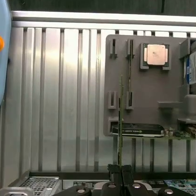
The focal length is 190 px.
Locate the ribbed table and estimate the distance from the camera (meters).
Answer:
(69, 80), 0.405 meters

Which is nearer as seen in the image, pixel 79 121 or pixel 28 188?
pixel 28 188

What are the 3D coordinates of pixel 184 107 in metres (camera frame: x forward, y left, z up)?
(0.262, -0.126, -0.014)

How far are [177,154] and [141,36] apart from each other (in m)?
0.27

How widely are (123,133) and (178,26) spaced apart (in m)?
0.28

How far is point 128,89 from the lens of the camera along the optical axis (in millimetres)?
390

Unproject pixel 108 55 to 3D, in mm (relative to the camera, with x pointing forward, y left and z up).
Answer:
(397, -22, 91)

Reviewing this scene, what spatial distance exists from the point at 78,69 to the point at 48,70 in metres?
0.06

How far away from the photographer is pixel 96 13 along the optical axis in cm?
41.2

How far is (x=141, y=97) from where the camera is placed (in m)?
0.39

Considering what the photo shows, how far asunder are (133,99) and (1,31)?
0.29 meters

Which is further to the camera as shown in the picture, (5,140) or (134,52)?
(5,140)

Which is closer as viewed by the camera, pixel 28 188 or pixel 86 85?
pixel 28 188

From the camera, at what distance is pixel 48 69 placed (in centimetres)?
40.7

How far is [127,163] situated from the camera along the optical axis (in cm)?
39.2

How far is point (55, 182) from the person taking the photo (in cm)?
36.6

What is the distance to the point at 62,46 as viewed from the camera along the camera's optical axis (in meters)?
0.41

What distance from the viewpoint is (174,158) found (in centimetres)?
38.9
